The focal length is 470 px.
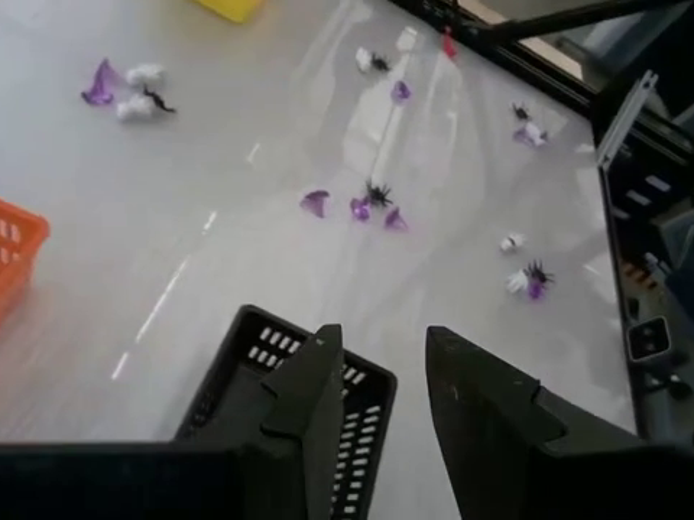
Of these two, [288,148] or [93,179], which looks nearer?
[93,179]

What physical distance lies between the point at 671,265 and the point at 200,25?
1.493 m

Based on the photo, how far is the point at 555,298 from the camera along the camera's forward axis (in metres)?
0.498

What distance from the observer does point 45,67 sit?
1.258 feet

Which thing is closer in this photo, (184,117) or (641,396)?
(184,117)

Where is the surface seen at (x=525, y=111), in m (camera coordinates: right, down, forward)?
(0.256, -0.213, 0.674)

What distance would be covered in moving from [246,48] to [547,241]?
0.397 metres

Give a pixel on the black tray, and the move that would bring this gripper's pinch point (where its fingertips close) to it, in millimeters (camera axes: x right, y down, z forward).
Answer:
(369,392), offset (6, 69, 205)

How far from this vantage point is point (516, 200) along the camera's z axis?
1.832 ft

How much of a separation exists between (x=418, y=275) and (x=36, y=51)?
379 mm

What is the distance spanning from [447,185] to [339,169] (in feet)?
0.432

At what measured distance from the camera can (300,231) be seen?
40.5cm

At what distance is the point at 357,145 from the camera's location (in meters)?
0.492

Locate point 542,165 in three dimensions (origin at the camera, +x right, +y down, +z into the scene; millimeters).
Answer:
(260, -125, 622)

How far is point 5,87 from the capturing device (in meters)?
0.359

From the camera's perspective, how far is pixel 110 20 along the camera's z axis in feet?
1.439

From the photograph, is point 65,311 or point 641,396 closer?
point 65,311

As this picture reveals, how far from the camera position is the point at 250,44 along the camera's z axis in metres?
0.505
